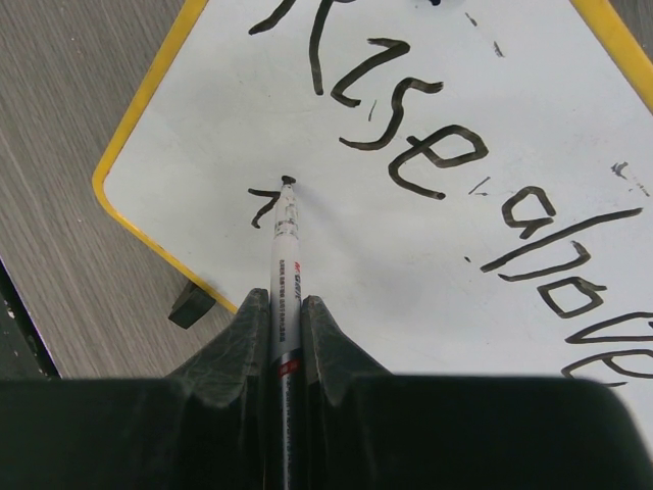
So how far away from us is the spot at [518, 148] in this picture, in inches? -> Depth: 5.6 inches.
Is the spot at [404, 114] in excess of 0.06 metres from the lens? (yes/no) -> yes
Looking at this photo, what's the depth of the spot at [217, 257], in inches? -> The depth is 8.9 inches.
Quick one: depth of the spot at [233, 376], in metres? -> Roughly 0.080 metres.
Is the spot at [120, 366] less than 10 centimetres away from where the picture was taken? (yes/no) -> no
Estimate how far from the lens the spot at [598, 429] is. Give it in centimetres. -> 3.4 centimetres from the camera.
